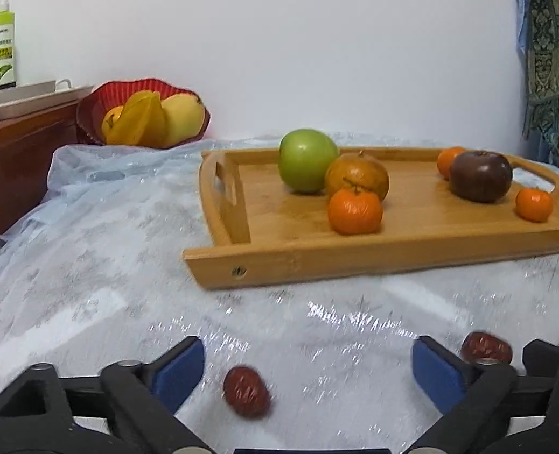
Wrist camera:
(1) How far from the camera would you say the spot at (229, 244) is? Measure in metres. Digits only.
Solution: 0.250
(2) Camera-to-spot at (250, 167) range? Measure in metres. Digits only.
Solution: 0.466
(3) Tell me if the spot at (272, 9) is farther away than the spot at (240, 434). Answer yes or no.
Solution: yes
(4) What depth would a depth sensor at the camera report for the spot at (291, 42)? Measure in metres. Digits only.
Solution: 0.728
(5) How far is the spot at (13, 209) from me, looking through this camera? Measure in metres. Digits only.
Solution: 0.419
(6) The spot at (417, 87) is how far from the camera? Measure in metres. Digits only.
Solution: 0.780
(7) Could you tell me how far apart the spot at (272, 9) and the spot at (417, 87) really are? Measure in metres. Digits only.
Solution: 0.341
